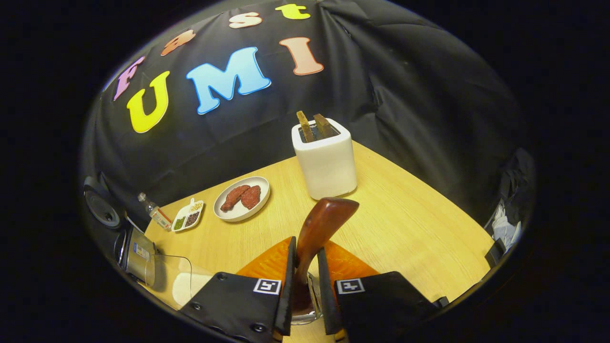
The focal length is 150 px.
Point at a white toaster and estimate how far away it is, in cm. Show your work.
Location: (325, 160)
Edges: (299, 164), (352, 152)
Size in pixels = √((352 − 299)² + (164 − 152)²) = 54 px
Real size ≈ 11.4 cm
Distance from the camera = focal length × real size ÷ size in pixels = 150 × 11.4 ÷ 54 = 31.7 cm
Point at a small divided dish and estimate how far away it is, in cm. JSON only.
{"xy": [188, 216], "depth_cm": 43.5}
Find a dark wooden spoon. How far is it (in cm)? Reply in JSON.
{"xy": [326, 219], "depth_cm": 9.9}
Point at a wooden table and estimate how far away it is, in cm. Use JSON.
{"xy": [405, 219], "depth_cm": 25.2}
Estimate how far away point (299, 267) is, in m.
0.111
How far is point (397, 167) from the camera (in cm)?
39.6
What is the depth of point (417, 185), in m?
0.315
